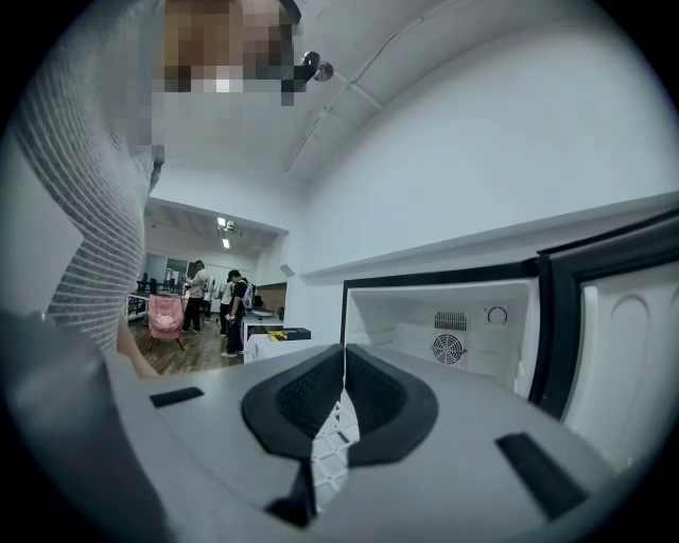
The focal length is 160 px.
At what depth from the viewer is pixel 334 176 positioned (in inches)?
75.28

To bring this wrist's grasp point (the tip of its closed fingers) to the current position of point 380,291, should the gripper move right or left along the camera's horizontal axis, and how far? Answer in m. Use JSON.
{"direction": "right", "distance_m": 0.086}

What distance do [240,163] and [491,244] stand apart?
3.025 m

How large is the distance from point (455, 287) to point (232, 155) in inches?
119.64

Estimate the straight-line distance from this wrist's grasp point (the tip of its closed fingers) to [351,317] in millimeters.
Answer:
312

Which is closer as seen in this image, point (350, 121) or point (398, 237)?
point (398, 237)

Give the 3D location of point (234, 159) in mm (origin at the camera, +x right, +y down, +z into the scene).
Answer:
(-1655, -1615, 1897)

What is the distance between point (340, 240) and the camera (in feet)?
5.080

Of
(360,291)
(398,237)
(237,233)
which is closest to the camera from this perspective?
(360,291)

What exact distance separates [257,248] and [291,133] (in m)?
3.717

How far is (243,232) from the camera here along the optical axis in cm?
454.8

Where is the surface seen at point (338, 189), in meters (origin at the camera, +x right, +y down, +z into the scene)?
(-0.054, -0.881, 1.747)

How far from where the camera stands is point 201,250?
4054 millimetres

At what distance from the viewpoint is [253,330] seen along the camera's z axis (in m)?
2.213

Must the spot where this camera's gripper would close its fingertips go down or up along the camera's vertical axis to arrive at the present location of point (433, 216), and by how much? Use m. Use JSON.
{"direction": "up", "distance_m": 0.325}

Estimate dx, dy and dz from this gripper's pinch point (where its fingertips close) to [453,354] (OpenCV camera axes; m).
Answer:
(0.294, 0.181, 0.231)

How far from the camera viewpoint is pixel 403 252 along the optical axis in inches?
38.17

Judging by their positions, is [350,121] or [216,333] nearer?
[350,121]

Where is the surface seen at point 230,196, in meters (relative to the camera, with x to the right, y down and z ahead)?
(-1.563, -0.953, 1.848)

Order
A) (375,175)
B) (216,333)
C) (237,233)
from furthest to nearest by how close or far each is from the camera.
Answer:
(237,233) → (216,333) → (375,175)

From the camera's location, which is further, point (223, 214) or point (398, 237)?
point (223, 214)

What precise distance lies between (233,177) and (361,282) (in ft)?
8.460

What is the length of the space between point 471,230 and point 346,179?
1411 millimetres

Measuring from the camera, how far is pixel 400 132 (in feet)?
3.540

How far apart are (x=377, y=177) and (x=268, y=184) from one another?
1.832 meters

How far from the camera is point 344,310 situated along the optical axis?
41.4 cm

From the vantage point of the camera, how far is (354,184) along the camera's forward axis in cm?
150.3
